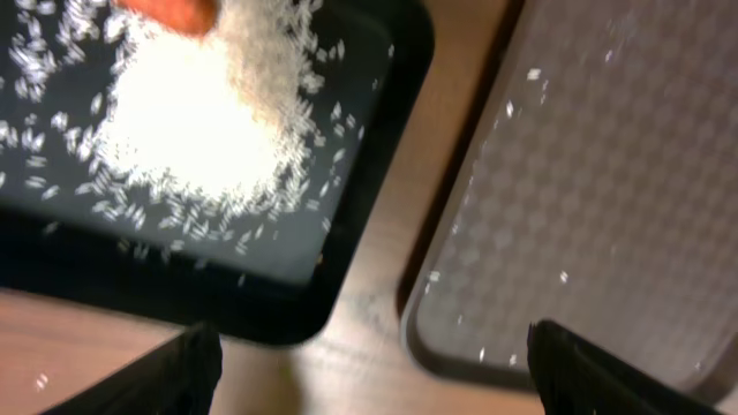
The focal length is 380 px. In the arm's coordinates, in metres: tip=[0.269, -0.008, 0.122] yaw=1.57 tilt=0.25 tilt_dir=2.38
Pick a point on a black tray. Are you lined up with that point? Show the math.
Black tray: at (265, 307)
Spot straight below the gripper: (331, 205)
Gap right in the picture ~ -0.042 m
Gap up in the picture ~ -0.062 m
Picture right, in the arm's axes = (cos(yaw), sin(yaw)) = (cos(1.57), sin(1.57)) = (0.001, 1.000)
Picture up, in the arm's axes = (-sin(yaw), cos(yaw)) = (-1.000, 0.001)
Move = gap right * picture right + gap up * picture up = -0.042 * (0.001, 1.000) + (-0.062) * (-1.000, 0.001) = (0.062, -0.042) m
New position = tip + move = (0.269, -0.008) + (0.062, -0.042) = (0.331, -0.050) m
Distance to move = sqrt(0.062**2 + (-0.042)**2) = 0.075 m
Lined up (within 0.02 m)? 0.075 >= 0.02, so no
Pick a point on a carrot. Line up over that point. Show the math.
Carrot: at (188, 16)
Spot straight below the gripper: (331, 205)
Gap right in the picture ~ -0.062 m
Gap up in the picture ~ 0.094 m
Picture right, in the arm's axes = (cos(yaw), sin(yaw)) = (cos(1.57), sin(1.57)) = (0.001, 1.000)
Picture up, in the arm's axes = (-sin(yaw), cos(yaw)) = (-1.000, 0.001)
Move = gap right * picture right + gap up * picture up = -0.062 * (0.001, 1.000) + 0.094 * (-1.000, 0.001) = (-0.094, -0.062) m
New position = tip + move = (0.269, -0.008) + (-0.094, -0.062) = (0.175, -0.070) m
Distance to move = sqrt((-0.094)**2 + (-0.062)**2) = 0.113 m
Already lined up (within 0.02 m)? 0.113 >= 0.02, so no
